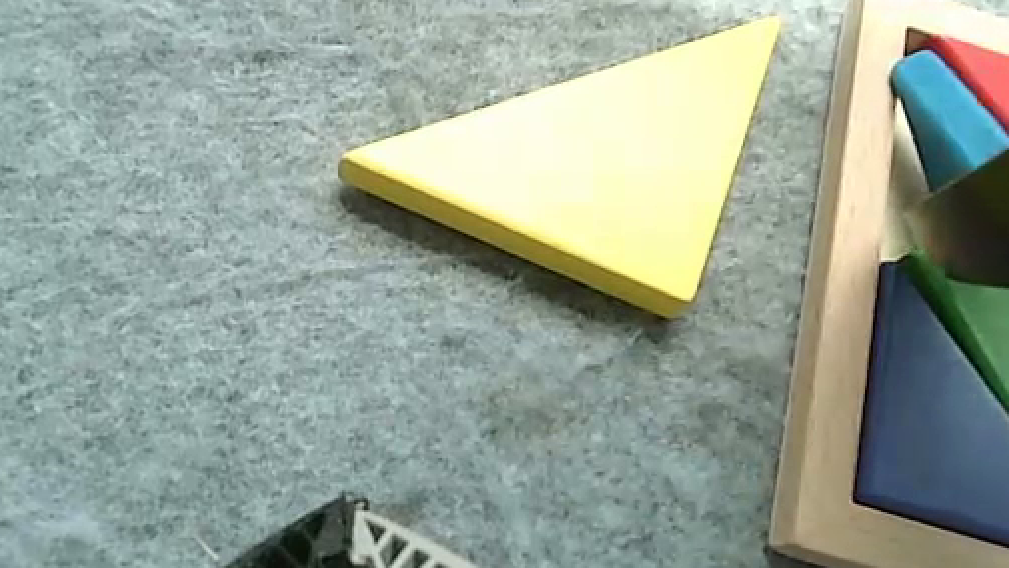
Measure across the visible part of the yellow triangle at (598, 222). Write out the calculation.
True size ≈ 4.3 cm
Opposite edges: (555, 85), (624, 301)
Size in the image = √((624 − 555)² + (301 − 85)²) = 227 px
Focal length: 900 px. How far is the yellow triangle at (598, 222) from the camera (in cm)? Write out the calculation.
Distance = focal length × true size ÷ size in the image = 900 × 4.3 ÷ 227 = 17.0 cm
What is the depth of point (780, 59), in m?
0.188
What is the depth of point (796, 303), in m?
0.173
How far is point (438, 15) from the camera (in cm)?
18.2
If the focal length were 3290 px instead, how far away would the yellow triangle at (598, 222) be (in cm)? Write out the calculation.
Distance = focal length × true size ÷ size in the image = 3290 × 4.3 ÷ 227 = 62.3 cm
